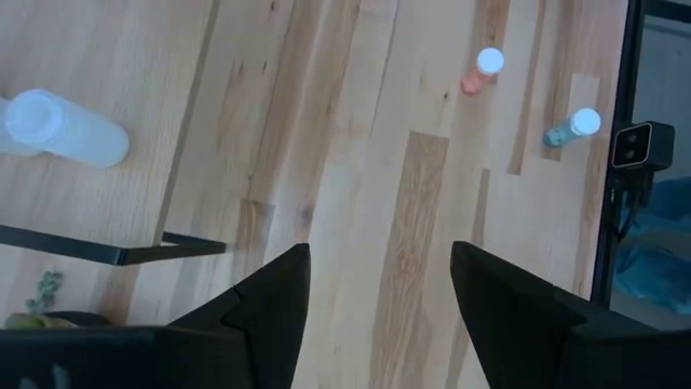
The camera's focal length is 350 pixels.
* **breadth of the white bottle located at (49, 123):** 30 mm
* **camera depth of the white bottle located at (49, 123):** 189 mm
